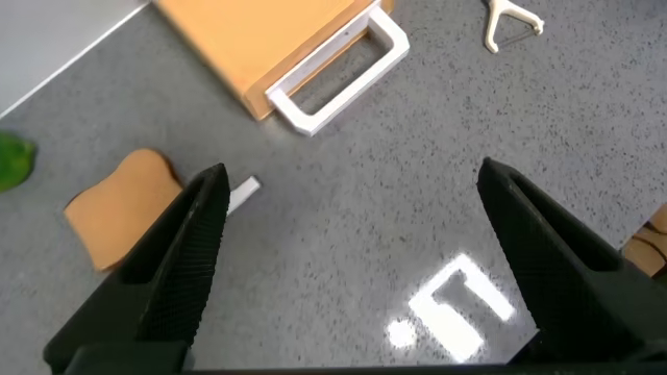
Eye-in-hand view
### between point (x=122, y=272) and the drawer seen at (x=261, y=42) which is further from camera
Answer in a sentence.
Between point (x=122, y=272) and the drawer seen at (x=261, y=42), the more distant from the lens is the drawer seen at (x=261, y=42).

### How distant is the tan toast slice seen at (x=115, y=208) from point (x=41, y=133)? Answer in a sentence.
Going straight from point (x=41, y=133) to the tan toast slice seen at (x=115, y=208) covers 14.1 cm.

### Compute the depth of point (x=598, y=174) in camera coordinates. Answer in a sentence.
The distance between the lens and point (x=598, y=174) is 35.3 cm.

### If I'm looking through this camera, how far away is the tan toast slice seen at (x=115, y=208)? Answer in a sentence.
The camera is separated from the tan toast slice seen at (x=115, y=208) by 33.6 cm.

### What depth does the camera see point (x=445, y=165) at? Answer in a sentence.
Point (x=445, y=165) sits 35.8 cm from the camera.

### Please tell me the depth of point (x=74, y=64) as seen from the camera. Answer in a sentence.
Point (x=74, y=64) sits 38.6 cm from the camera.

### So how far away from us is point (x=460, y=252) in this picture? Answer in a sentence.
From the viewpoint of this photo, point (x=460, y=252) is 34.4 cm away.

